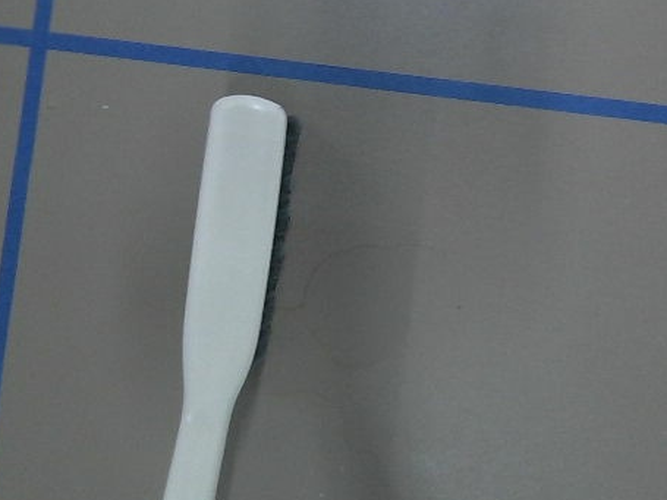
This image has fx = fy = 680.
Query: How far back from the lens is the brush at [233, 270]?
Result: 35.0 centimetres
Query: Please compute the straight-line distance between pixel [210, 194] and the brush at [233, 270].
Result: 4.1 centimetres
Query: I'm wondering how far pixel [535, 368] is from pixel [343, 131].
Result: 17.0 centimetres
Query: Pixel [535, 368] is less than 29 centimetres from camera, true? (yes/no)
Result: No
Query: I want to know how far pixel [343, 131] is from the camera.
Result: 38.0 centimetres
